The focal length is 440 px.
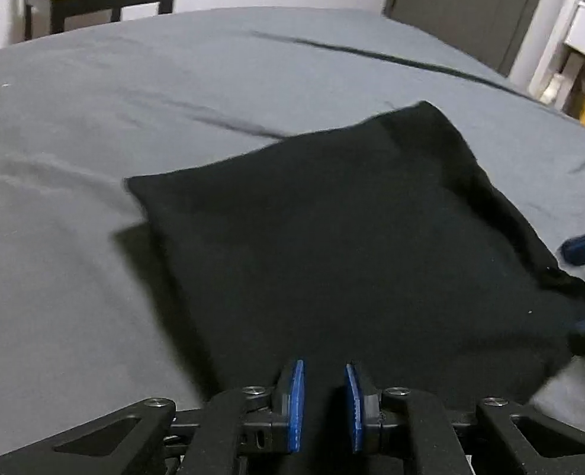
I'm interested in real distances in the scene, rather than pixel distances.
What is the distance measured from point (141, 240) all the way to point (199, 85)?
0.634 feet

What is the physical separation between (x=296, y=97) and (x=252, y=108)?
0.173 ft

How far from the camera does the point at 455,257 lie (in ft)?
0.725

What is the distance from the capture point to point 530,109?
1.731ft

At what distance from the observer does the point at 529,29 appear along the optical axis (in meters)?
1.805

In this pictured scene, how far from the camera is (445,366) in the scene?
0.175m

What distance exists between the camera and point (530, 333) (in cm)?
19.0

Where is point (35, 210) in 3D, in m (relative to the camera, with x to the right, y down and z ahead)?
(-0.145, -0.017, 0.217)

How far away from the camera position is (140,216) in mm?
227

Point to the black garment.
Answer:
(354, 240)

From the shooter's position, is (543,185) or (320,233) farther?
(543,185)

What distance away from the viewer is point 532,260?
0.739 feet

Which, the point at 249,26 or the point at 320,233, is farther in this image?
the point at 249,26

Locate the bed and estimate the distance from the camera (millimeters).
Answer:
(29, 222), 210 millimeters

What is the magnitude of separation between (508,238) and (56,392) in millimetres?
248

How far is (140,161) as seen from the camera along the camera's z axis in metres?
0.262

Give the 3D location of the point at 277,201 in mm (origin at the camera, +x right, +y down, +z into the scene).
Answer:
(-8, -19, 228)

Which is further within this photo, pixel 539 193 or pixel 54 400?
pixel 539 193

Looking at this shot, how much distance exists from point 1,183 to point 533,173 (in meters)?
0.432
